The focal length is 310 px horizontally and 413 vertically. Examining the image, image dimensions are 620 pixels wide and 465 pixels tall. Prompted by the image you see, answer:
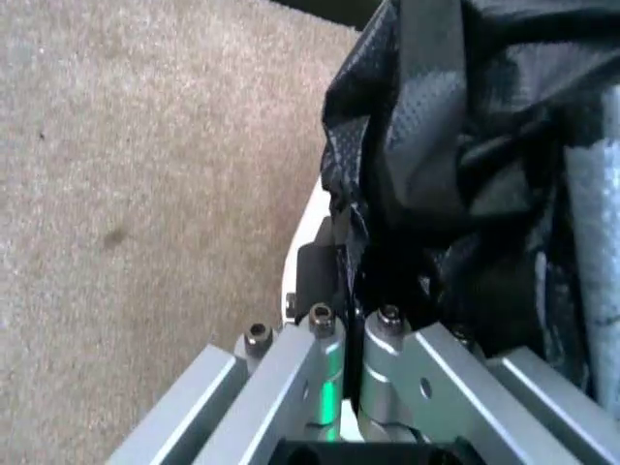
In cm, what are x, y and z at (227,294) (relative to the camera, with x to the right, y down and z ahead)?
(-7.9, 4.2, 30.1)

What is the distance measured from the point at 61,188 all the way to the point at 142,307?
0.112m

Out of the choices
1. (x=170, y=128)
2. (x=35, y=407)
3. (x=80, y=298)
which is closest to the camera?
(x=35, y=407)

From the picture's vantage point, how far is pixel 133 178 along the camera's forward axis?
0.306 meters

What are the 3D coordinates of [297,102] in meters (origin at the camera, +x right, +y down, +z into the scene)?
(-0.016, -0.138, 0.427)

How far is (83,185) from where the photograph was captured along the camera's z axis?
28.6 centimetres

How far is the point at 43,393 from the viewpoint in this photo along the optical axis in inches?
8.80

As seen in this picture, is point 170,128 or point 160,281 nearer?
point 160,281

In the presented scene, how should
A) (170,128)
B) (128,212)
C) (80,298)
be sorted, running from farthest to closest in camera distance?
(170,128), (128,212), (80,298)

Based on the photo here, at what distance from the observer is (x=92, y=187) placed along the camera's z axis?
28.8cm

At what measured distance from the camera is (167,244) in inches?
11.67

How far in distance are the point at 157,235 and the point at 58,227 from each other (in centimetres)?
7.8

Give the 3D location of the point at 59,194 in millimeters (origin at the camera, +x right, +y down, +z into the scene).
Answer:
(-224, -29, 276)

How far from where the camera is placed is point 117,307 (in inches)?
10.32

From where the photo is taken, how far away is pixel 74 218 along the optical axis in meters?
0.273

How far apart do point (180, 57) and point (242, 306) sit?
0.246 meters

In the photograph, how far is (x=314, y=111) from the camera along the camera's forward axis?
43.2cm

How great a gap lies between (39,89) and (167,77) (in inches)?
4.72

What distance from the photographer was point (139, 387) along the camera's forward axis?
0.248 meters

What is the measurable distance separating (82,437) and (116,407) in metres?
0.024

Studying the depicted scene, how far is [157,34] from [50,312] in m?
0.266

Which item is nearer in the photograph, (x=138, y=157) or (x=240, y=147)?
(x=138, y=157)

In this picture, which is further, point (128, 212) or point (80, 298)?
point (128, 212)
